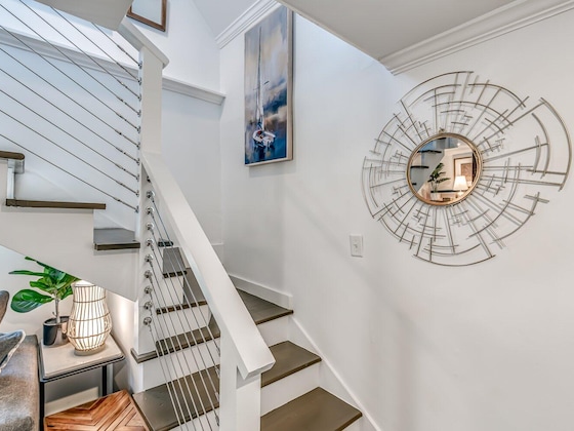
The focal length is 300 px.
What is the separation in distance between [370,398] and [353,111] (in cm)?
154

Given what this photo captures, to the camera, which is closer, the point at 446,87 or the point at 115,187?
the point at 446,87

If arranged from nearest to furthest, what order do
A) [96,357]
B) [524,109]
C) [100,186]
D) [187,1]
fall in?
[524,109] < [96,357] < [100,186] < [187,1]

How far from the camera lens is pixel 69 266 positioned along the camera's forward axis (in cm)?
120

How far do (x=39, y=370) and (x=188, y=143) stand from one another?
176 centimetres

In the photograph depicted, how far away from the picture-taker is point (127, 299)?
4.54ft

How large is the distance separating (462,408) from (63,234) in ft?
6.04

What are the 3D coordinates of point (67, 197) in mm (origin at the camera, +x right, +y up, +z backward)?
(-1447, 118, -1861)

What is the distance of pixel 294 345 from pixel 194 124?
187 centimetres

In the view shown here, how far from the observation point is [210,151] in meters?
2.54

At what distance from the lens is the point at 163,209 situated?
1.16 metres

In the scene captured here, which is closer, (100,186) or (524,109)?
(524,109)

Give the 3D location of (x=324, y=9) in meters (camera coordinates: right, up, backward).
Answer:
(0.13, 0.73, -1.06)

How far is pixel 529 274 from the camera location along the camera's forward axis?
1136mm

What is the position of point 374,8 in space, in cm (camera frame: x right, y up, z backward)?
(30, 72, -105)

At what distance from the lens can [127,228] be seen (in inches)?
81.4

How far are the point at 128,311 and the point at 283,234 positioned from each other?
3.37 feet

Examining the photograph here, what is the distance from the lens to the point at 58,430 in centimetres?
125

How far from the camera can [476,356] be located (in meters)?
1.26

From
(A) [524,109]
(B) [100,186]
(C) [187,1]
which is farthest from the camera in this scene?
(C) [187,1]

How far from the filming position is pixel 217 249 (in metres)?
2.56

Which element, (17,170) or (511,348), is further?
(17,170)

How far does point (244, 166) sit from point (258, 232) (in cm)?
54
